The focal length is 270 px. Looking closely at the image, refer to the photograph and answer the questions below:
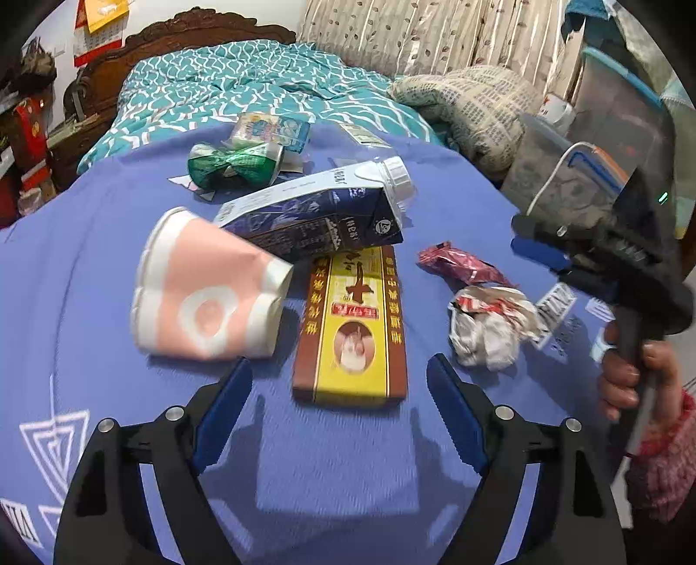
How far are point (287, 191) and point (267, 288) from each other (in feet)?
0.22

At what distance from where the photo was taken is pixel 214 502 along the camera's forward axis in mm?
93

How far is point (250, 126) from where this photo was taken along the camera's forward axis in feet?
0.93

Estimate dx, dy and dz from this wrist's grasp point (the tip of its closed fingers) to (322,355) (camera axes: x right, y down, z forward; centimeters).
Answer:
(-0.9, -0.2, 0.5)

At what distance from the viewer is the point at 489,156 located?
0.54 metres

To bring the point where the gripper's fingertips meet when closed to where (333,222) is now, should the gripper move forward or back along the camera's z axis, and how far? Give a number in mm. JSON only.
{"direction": "forward", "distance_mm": 20}

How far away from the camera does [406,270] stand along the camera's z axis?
0.23 metres

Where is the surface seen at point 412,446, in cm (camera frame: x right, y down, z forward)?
(4.1, 9.0, 13.4)

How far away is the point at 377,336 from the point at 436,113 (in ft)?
2.51

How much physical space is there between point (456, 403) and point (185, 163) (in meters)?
0.42

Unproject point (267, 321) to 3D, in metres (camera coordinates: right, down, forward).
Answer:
(-0.036, 0.015, 0.126)

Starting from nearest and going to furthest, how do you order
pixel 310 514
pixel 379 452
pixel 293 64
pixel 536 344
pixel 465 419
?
pixel 465 419, pixel 310 514, pixel 379 452, pixel 536 344, pixel 293 64

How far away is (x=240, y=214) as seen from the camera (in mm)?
155

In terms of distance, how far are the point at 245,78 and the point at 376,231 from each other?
1.25 meters

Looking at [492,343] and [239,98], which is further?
[239,98]

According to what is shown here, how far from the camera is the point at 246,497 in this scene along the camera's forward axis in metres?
0.10

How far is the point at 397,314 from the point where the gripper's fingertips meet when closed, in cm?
5.0

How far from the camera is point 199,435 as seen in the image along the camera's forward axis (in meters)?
0.06

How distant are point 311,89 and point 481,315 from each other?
1.00m

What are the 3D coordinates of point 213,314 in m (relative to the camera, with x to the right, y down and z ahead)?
(-0.067, 0.012, 0.128)

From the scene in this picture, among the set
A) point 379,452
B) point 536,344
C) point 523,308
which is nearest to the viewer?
point 379,452

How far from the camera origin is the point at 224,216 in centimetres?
16.3

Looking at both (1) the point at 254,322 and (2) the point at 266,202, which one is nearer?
(1) the point at 254,322

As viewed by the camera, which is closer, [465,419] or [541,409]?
[465,419]

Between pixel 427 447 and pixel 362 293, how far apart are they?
105 mm

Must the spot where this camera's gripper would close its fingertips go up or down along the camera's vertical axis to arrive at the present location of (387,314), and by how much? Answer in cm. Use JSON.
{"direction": "up", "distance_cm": 2.1}

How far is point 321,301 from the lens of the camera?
0.16m
